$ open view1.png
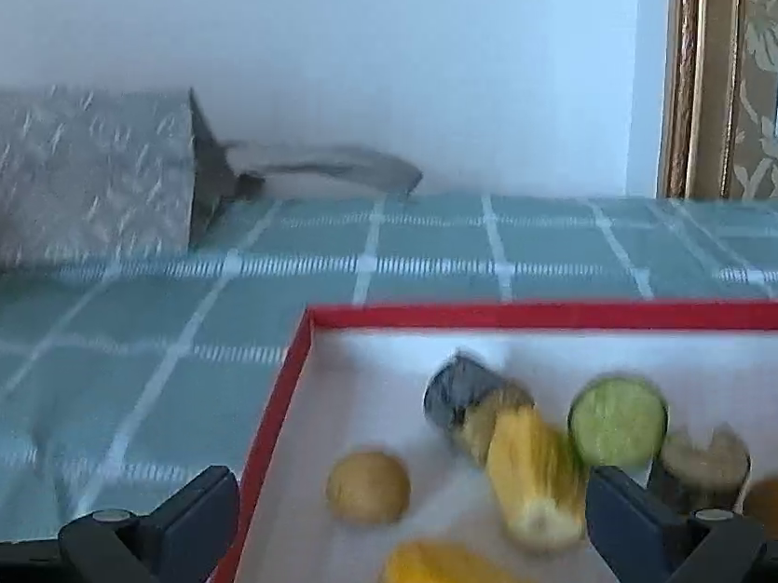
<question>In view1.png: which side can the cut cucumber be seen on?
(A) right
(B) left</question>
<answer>A</answer>
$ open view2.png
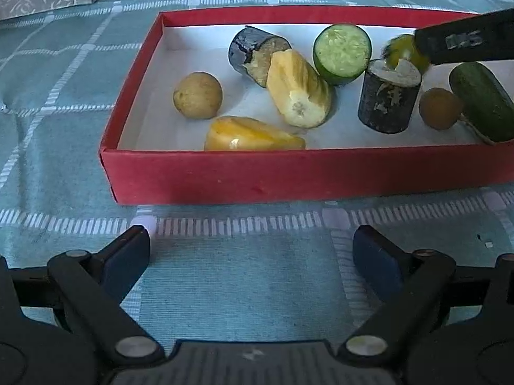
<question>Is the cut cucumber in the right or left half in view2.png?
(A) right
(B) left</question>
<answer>A</answer>
